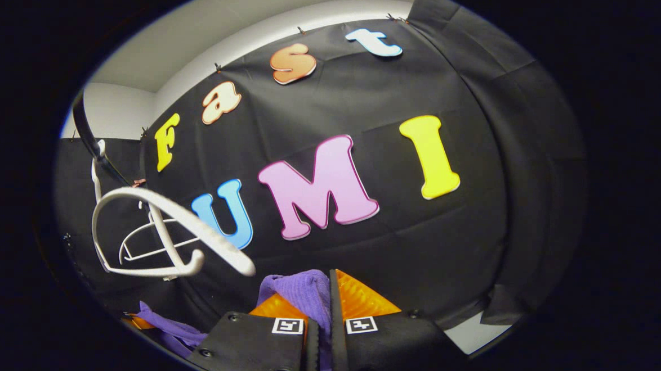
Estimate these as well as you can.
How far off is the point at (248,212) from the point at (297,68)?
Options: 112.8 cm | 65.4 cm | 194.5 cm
65.4 cm

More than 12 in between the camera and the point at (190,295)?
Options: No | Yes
Yes

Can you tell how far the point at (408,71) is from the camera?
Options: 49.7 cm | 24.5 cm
49.7 cm

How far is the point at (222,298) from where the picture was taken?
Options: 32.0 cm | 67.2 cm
67.2 cm

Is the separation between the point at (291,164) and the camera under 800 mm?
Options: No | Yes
Yes

